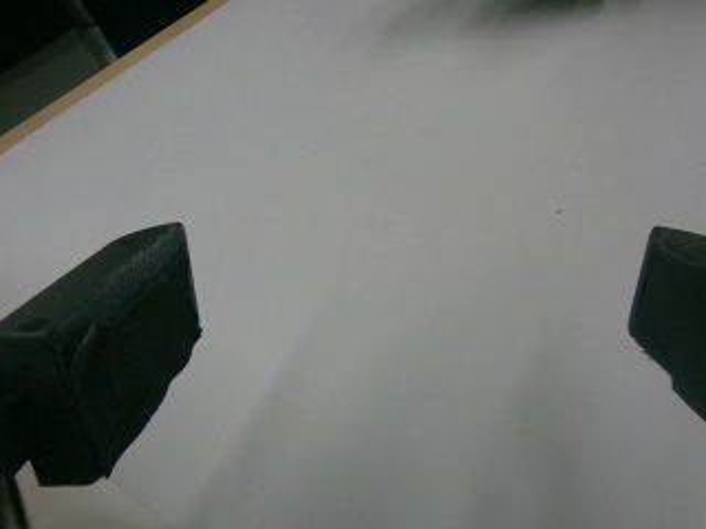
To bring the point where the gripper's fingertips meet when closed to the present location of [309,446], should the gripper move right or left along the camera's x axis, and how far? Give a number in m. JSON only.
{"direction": "left", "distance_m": 0.031}

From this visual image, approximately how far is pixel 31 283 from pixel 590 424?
0.952 feet

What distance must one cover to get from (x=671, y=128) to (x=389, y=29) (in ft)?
0.804

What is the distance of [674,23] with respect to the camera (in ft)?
0.993

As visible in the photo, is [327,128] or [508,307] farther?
[327,128]

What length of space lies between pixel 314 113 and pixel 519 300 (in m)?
0.207

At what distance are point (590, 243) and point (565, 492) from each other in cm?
10.5

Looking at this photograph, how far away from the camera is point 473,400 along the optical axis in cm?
16.7

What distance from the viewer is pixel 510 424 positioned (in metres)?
0.157

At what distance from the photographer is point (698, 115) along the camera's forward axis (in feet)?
0.779

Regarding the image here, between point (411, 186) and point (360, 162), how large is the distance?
0.041m

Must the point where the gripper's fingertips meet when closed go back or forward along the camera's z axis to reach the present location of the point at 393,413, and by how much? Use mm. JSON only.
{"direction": "forward", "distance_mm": 60}

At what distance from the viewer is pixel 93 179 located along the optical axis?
343 mm

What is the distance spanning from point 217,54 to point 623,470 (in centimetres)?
45.2

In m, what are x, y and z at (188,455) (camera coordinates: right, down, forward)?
(-0.061, 0.071, 0.181)

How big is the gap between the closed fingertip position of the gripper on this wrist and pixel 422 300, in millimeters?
92

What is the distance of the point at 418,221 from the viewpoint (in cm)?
23.5

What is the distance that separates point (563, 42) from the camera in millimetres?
319

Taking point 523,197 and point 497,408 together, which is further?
point 523,197

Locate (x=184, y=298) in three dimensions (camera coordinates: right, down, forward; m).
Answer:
(-0.031, 0.006, 0.091)

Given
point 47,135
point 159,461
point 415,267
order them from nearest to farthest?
point 159,461, point 415,267, point 47,135

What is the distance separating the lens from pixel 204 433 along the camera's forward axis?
0.609 feet

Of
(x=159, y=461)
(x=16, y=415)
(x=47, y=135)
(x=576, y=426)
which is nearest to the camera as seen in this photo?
(x=16, y=415)

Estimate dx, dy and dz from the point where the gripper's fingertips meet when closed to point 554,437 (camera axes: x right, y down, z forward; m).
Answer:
(0.049, 0.054, 0.040)

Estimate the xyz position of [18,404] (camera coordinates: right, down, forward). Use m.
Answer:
(-0.044, 0.018, 0.064)

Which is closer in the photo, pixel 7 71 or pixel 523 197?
pixel 523 197

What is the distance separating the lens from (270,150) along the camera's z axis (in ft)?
1.024
